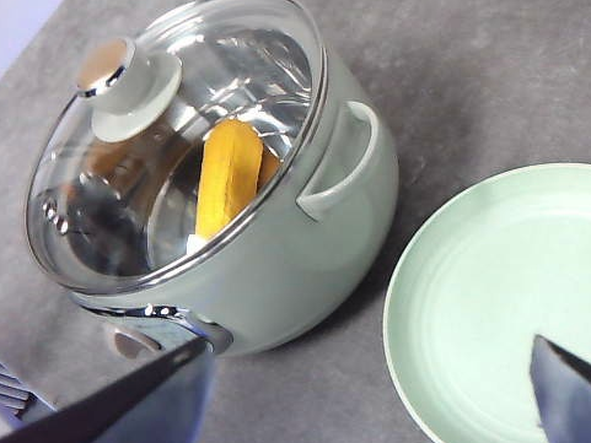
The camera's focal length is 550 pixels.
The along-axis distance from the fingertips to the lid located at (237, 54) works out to 34.8 cm.
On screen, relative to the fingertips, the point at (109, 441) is lower.
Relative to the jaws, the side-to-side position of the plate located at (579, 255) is 13.2 cm right.
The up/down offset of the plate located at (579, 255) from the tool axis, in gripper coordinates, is 6.3 cm down.
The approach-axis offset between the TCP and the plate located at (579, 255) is 21.0 cm.
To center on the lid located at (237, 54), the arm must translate left.
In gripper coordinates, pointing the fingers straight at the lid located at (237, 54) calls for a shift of 10.5 cm left and 5.2 cm up.
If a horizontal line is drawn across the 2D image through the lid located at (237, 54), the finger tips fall below it.
